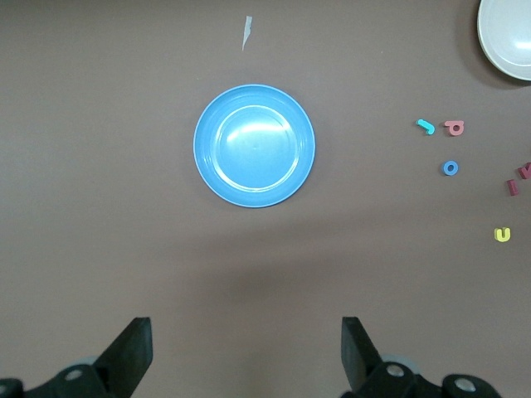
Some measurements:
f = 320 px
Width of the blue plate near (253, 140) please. About 0.197 m
